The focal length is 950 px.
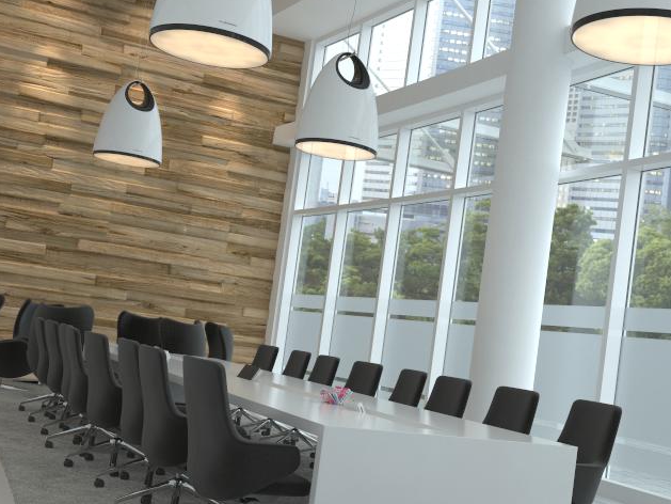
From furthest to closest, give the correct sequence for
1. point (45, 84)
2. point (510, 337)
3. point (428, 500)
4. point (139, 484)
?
1. point (45, 84)
2. point (510, 337)
3. point (139, 484)
4. point (428, 500)

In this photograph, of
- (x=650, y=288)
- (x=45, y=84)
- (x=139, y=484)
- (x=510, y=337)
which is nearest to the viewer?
(x=139, y=484)

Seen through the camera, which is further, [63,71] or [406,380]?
[63,71]

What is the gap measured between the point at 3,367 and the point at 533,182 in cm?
666

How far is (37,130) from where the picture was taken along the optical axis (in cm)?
1484

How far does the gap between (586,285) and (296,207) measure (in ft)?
24.2

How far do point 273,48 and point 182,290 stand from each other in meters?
4.42

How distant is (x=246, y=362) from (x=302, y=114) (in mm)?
7005

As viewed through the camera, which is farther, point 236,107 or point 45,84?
point 236,107

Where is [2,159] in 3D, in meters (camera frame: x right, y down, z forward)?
(-5.04, -1.39, 14.63)

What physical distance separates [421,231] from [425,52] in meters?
2.62

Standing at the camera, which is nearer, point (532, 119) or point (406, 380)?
point (406, 380)

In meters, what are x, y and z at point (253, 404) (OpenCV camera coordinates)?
(-0.46, 0.86, 5.30)

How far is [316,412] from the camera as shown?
506 centimetres

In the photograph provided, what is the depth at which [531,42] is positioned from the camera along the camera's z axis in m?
9.62

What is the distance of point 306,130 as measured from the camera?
9.68m

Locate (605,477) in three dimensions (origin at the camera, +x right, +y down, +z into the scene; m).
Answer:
(2.56, 2.14, 8.78)

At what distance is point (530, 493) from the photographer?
192 inches

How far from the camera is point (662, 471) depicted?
810 centimetres

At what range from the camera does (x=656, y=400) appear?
8.32 meters

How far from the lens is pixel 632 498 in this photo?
25.8ft

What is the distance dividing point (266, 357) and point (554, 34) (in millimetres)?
4667

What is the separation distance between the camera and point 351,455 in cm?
445
